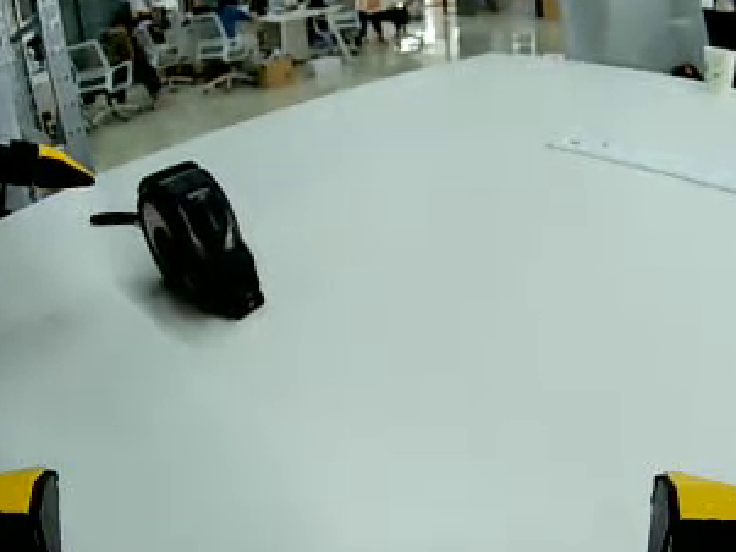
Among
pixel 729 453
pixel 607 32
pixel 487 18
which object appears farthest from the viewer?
pixel 487 18

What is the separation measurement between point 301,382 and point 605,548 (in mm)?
166

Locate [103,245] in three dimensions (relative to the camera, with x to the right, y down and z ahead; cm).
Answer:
(-23.4, -2.3, 41.8)

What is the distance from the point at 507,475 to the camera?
0.203 metres

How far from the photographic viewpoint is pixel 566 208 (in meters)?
0.401

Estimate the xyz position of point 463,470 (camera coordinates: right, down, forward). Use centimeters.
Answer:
(4.0, 8.3, 20.8)

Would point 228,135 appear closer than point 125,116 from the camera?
Yes

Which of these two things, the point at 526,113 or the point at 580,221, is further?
the point at 526,113

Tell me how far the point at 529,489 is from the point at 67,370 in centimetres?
26.3

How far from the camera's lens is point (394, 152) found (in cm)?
54.8

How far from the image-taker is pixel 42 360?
0.933 feet

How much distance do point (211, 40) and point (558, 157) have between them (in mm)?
4678

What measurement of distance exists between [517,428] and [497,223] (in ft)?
0.663

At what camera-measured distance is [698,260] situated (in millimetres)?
320

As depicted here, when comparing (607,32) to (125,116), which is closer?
(607,32)

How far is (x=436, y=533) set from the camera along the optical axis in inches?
7.18

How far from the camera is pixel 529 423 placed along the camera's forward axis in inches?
8.87

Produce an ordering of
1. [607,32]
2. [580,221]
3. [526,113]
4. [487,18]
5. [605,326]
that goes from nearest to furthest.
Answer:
[605,326] → [580,221] → [526,113] → [607,32] → [487,18]

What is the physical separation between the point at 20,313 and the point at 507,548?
361 mm

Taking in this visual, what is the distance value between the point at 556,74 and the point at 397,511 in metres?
0.893

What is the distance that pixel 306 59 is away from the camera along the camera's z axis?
15.021 ft

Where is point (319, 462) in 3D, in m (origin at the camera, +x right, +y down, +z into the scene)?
(-0.021, 0.083, 0.217)

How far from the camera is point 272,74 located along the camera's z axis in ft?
13.937
